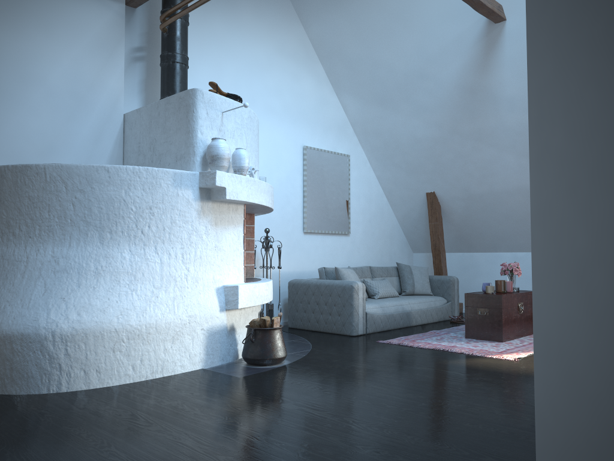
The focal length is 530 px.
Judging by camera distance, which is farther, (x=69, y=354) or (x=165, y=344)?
(x=165, y=344)

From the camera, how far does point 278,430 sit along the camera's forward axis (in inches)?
108

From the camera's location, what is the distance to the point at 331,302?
6.16 metres

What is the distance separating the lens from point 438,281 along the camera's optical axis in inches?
301

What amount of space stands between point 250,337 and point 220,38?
380 cm

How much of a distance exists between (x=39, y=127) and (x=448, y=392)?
400 centimetres

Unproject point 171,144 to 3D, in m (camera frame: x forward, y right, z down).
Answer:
(4.63, -1.18, -0.75)

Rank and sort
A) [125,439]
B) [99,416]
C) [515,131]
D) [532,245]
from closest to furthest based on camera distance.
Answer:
[532,245] < [125,439] < [99,416] < [515,131]

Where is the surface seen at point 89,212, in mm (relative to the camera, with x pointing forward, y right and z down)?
(3983, -1628, -137)

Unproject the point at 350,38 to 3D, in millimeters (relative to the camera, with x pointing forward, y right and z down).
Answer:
(7095, 580, -2564)

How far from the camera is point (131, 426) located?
2.81m

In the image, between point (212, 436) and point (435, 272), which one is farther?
point (435, 272)

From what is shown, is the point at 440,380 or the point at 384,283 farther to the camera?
the point at 384,283

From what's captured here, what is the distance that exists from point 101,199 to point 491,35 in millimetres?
4639

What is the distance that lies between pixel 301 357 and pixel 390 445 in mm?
2278

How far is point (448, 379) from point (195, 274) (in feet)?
6.94

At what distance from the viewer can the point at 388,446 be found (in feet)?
8.20

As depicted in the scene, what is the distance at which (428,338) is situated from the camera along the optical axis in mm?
5802

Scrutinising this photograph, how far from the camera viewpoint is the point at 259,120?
676 centimetres

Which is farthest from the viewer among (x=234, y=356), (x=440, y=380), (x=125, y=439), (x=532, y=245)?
(x=234, y=356)

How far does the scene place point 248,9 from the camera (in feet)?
22.0

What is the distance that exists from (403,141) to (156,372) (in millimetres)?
5120

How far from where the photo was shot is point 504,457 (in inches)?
93.0
